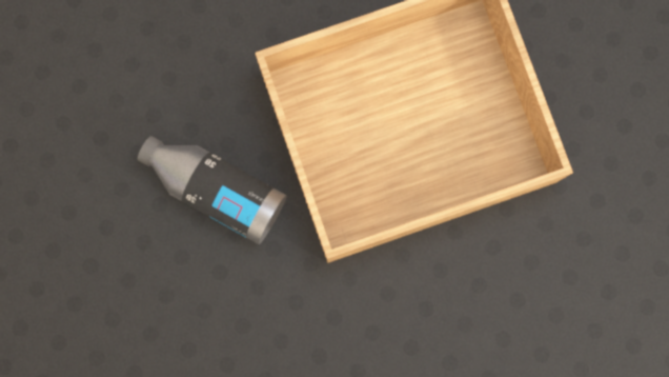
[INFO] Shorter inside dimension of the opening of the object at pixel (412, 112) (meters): 0.212 m
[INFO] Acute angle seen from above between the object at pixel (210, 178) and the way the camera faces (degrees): 60 deg
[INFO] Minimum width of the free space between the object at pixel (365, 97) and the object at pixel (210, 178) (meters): 0.018 m
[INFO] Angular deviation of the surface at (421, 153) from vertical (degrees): 90 deg
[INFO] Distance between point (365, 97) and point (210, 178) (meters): 0.197 m
